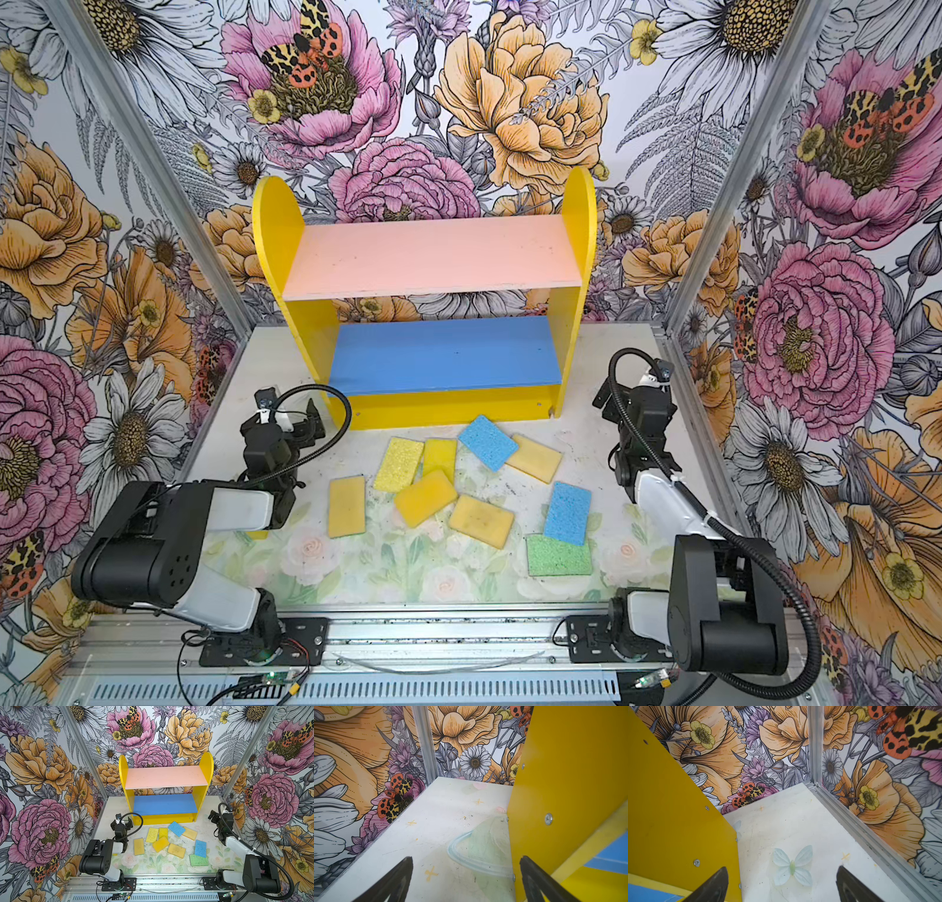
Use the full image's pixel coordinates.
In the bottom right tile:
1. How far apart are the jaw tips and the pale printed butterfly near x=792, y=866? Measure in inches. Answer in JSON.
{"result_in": 7.3}
